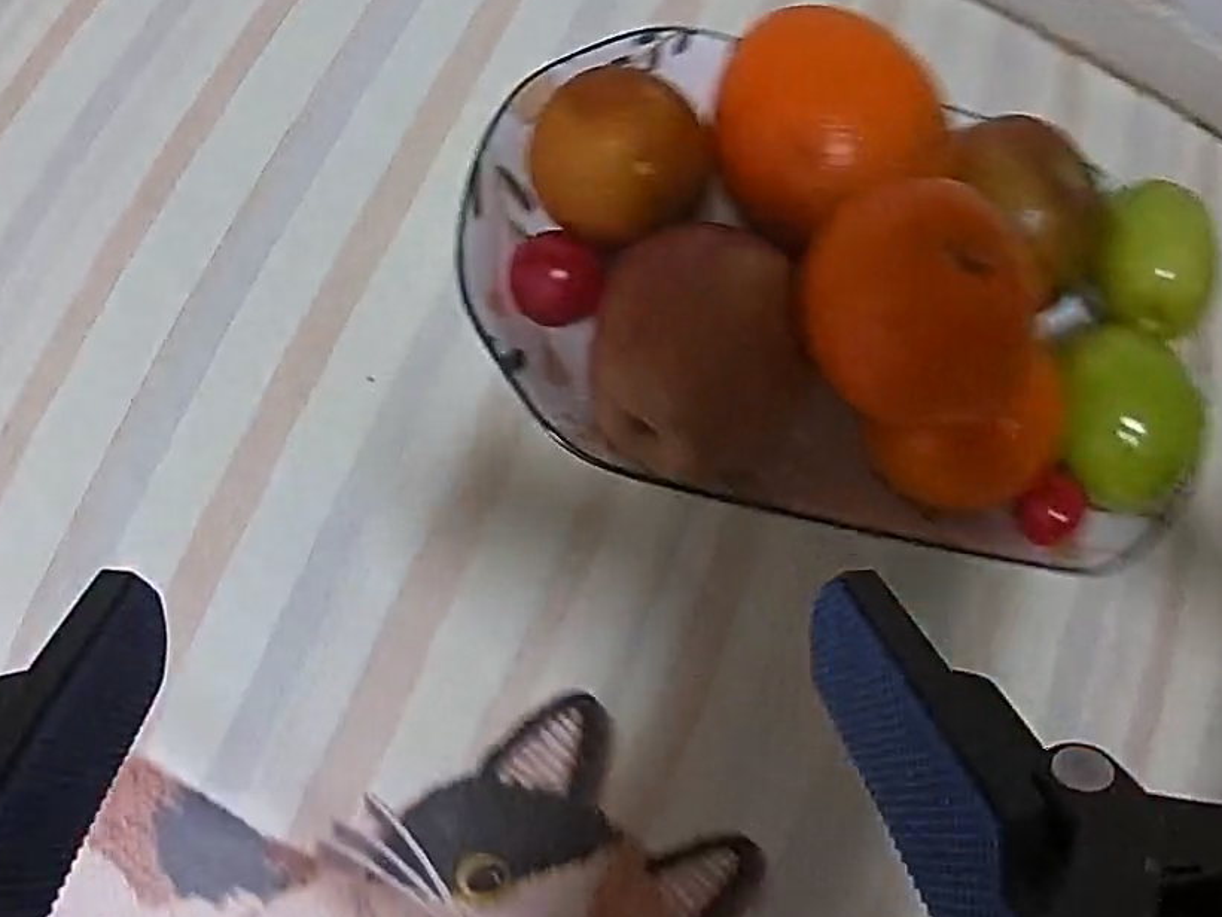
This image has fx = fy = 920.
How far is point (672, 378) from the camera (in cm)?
21.6
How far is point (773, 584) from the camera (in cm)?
25.9
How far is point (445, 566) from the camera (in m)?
0.260
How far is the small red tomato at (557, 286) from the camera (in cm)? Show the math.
True size ≈ 2.7 cm
Edge pixels: (557, 231), (557, 326)
Size in the image = 326 − 231 = 95 px
Depth = focal length × true size / size in the image = 920 × 2.7 / 95 = 26.1 cm
